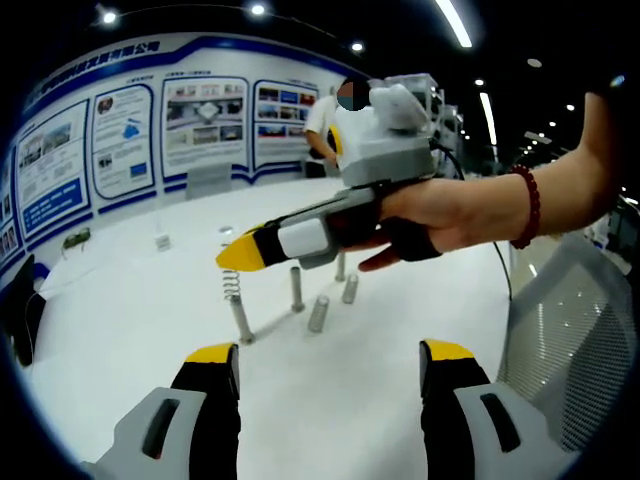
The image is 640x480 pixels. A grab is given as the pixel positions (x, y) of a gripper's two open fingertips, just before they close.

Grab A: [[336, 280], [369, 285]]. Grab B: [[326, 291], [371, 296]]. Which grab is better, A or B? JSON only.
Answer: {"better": "B", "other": "blocked"}

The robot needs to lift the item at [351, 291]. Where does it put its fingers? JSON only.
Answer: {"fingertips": [[332, 292], [367, 292]]}

